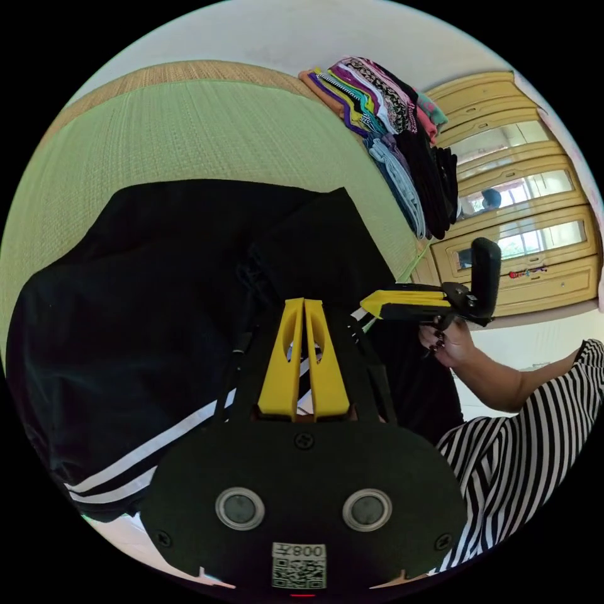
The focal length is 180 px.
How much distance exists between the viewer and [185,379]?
0.184 m

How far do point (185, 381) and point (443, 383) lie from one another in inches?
21.10

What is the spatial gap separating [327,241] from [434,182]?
2.109ft

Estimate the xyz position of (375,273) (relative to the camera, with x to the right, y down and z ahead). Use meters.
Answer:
(0.146, -0.073, 0.349)

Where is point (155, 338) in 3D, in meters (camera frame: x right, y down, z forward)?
(-0.184, 0.036, 0.167)

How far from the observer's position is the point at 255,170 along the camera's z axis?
263 millimetres

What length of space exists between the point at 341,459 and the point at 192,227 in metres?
0.270

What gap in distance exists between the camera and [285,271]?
0.837 feet

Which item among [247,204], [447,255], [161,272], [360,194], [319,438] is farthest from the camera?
[447,255]

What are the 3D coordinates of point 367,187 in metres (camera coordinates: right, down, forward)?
(0.205, -0.399, 0.488)

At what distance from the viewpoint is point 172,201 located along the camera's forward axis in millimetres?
166

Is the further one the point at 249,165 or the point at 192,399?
the point at 249,165

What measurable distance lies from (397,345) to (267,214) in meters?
0.395

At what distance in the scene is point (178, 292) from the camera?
189 mm

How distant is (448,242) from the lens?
1251 mm

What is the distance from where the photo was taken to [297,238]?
0.900 feet

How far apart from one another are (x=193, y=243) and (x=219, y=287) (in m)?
0.069

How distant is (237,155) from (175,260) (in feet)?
0.784

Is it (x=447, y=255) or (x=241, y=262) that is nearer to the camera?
(x=241, y=262)

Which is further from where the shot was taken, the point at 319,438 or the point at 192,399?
the point at 192,399

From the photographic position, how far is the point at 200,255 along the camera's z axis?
204 millimetres

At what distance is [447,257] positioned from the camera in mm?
1346

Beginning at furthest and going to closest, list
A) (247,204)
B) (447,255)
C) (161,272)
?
(447,255), (247,204), (161,272)
